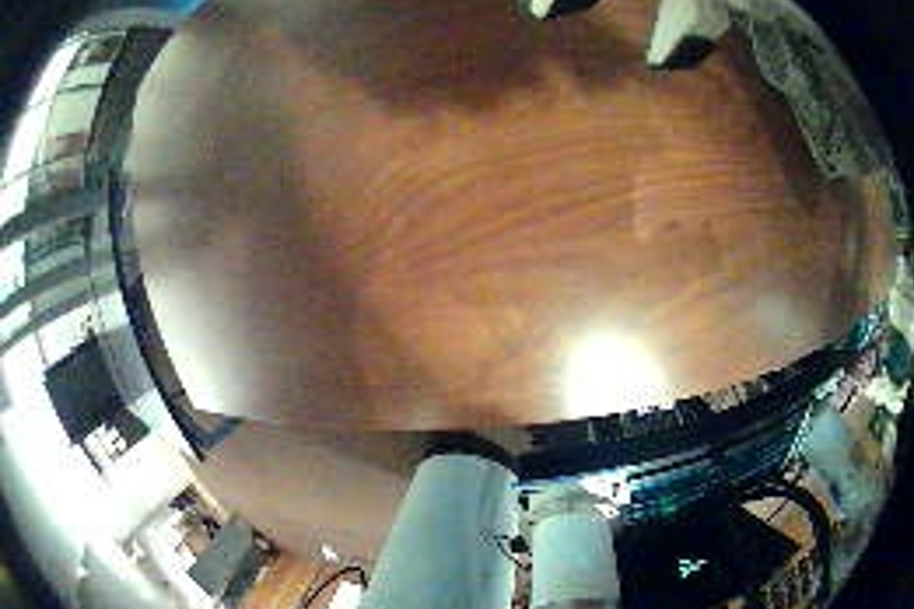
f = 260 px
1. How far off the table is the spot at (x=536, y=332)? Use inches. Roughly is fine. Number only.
0
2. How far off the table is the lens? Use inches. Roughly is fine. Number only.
6
